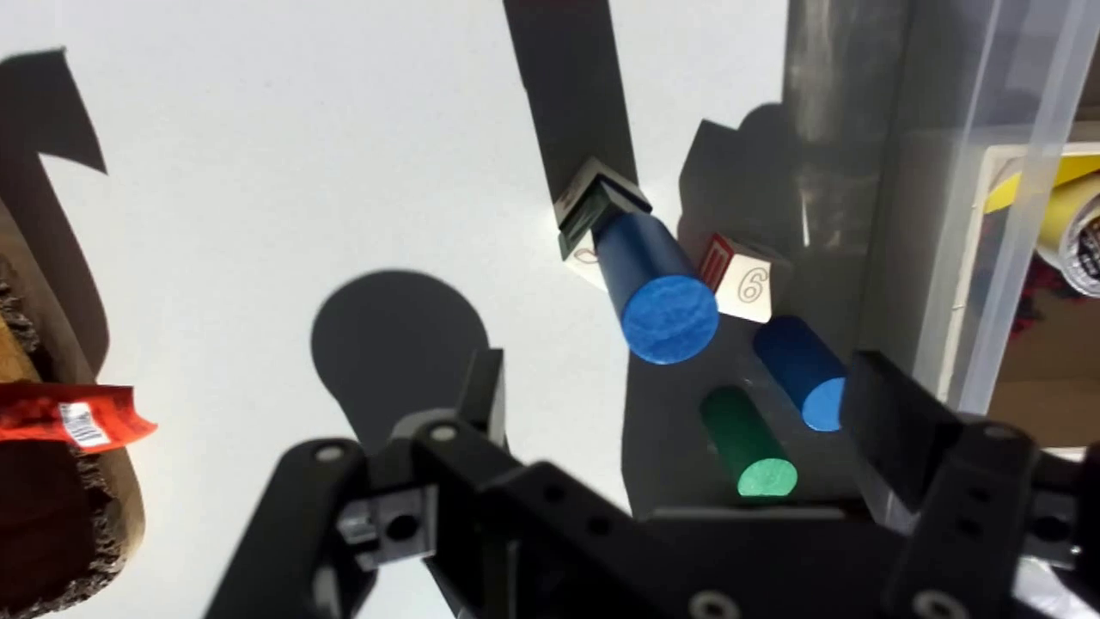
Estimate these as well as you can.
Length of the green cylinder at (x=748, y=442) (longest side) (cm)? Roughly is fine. Best guess, 6 centimeters.
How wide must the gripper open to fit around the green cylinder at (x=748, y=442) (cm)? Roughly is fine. Approximately 3 centimeters.
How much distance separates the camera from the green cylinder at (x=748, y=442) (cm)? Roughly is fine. About 30 centimeters.
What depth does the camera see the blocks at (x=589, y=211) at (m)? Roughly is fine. Looks like 0.25 meters.
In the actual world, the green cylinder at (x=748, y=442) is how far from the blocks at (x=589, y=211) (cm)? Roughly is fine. ~14 centimeters
